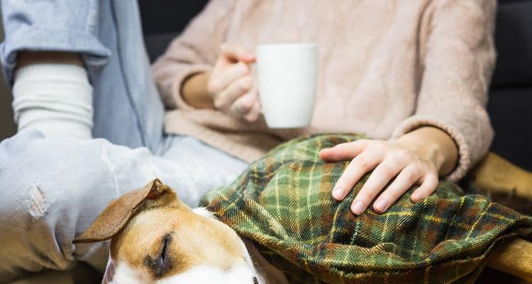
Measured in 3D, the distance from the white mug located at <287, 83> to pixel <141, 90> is 29cm.
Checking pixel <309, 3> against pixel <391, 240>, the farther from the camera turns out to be pixel <309, 3>.
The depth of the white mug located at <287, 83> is 119cm.
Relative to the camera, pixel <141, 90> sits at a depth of 138cm.
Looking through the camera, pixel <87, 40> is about 121cm away.
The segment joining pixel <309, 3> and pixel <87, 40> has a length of 44cm.
